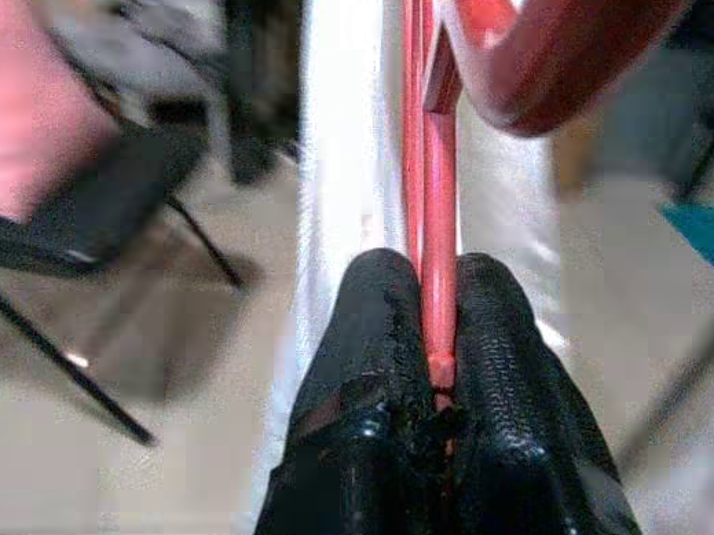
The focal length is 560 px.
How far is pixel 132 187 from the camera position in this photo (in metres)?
0.879

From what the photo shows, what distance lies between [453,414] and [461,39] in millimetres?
44

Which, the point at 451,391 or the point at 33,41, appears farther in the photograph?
the point at 33,41

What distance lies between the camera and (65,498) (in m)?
0.891

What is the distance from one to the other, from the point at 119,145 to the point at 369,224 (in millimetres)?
955

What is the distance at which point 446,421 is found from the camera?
0.209 feet

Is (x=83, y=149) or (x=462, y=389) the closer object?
(x=462, y=389)

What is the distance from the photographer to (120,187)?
879 millimetres

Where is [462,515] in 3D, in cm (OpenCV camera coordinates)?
(1.2, 2.7, 6.2)

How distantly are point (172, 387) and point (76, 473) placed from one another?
0.194 metres

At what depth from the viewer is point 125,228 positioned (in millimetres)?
831

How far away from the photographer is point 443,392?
0.234 feet

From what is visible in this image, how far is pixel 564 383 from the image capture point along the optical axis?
0.218ft

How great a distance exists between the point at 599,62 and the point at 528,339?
0.035 m

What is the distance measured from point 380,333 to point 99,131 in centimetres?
99.3

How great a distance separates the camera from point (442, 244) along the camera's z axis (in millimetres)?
84

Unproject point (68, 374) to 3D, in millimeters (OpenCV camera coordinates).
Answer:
(-480, 178, 962)

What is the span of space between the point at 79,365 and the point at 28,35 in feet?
1.871

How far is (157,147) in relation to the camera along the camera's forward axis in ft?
3.126

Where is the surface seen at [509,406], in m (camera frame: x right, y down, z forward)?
(0.017, 0.015, 0.061)

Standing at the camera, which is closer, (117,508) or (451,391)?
(451,391)
